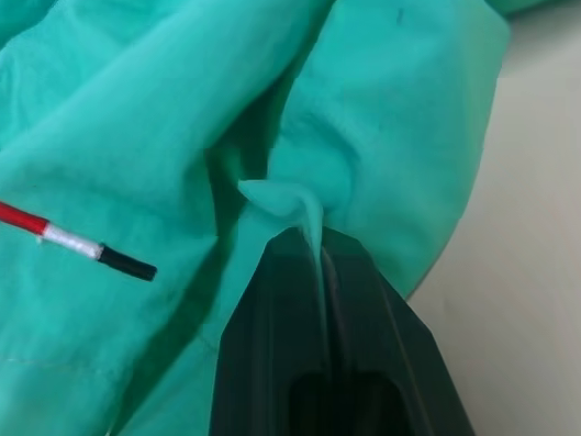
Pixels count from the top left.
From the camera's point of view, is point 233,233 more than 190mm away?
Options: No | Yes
No
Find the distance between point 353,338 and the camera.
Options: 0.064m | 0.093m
0.064m
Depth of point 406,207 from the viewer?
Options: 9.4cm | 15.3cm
9.4cm
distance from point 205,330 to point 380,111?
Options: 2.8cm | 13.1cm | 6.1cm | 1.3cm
6.1cm
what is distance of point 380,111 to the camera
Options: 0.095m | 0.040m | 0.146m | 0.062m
0.095m
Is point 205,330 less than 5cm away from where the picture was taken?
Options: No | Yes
No
